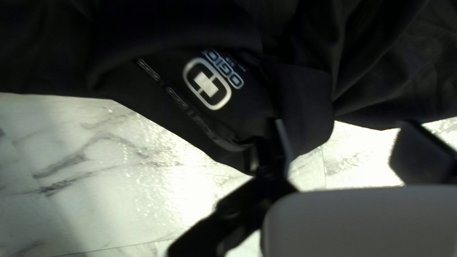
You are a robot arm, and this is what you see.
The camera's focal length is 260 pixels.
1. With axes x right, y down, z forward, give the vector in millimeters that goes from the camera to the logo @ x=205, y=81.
[-17, -37, 179]
